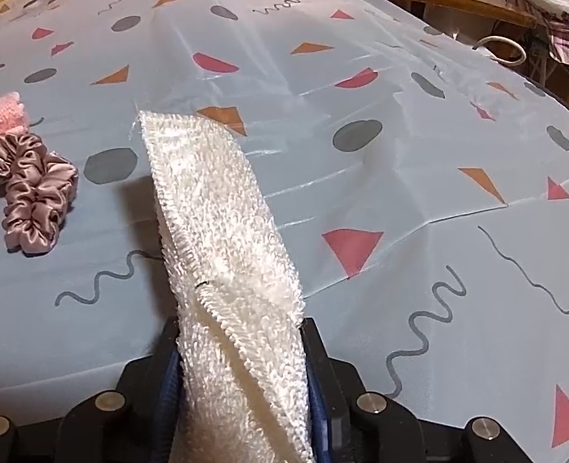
depth of the spot at pixel <187, 257> relative to the spot at pixel <367, 407>, how much more
[centimetres] Round it.
=> About 3 centimeters.
The spot at pixel <429, 223> — depth? [centimetres] Round it.
=> I'd say 18 centimeters.
In the actual world, the spot at pixel <429, 223> is how far from the spot at pixel <483, 294>? [centimetres] Round it.
=> The distance is about 5 centimeters.
How far back from the lens is the spot at pixel <343, 27>? [centimetres] Round it.
=> Around 35 centimeters.
When you look at this picture and think about how far things are from the camera, which would you say is nearer, the spot at pixel <364, 12> or the spot at pixel <483, 294>?
=> Looks like the spot at pixel <483, 294>.
